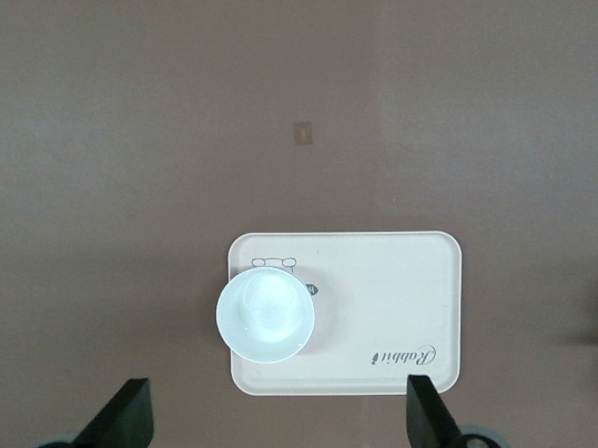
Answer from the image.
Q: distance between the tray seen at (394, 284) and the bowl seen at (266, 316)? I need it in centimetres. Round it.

17 centimetres

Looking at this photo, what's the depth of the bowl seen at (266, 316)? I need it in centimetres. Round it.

56 centimetres

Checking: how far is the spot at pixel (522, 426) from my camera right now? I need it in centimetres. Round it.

58 centimetres

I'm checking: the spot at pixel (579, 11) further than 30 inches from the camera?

nope

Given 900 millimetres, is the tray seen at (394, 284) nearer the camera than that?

yep

